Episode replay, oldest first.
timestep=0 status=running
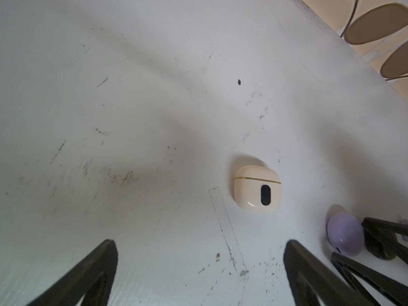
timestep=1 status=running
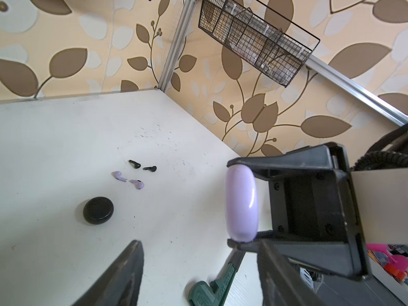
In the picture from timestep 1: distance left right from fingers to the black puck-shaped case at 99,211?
left: 18.4 cm
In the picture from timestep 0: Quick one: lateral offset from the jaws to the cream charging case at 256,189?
right: 5.7 cm
